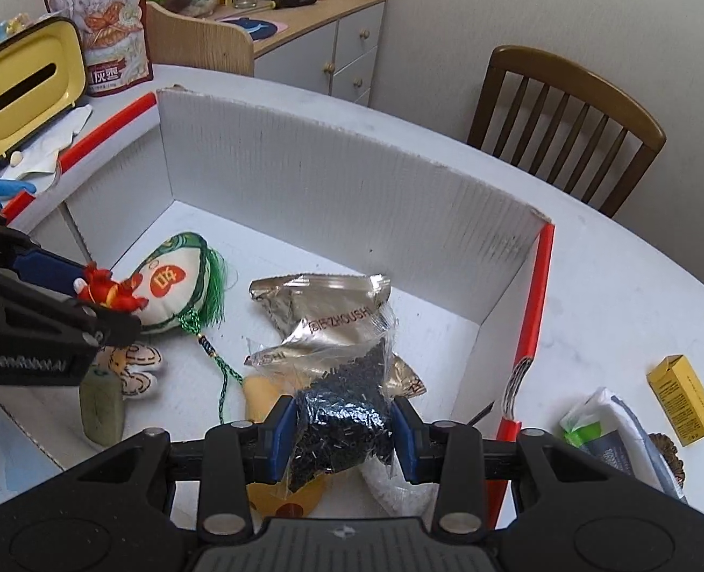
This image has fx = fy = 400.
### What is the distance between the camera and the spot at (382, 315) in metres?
0.247

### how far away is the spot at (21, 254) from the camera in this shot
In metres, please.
0.144

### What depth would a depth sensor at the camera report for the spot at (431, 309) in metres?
0.283

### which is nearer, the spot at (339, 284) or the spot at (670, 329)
spot at (339, 284)

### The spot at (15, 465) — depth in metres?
0.171

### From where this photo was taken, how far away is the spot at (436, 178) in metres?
0.215

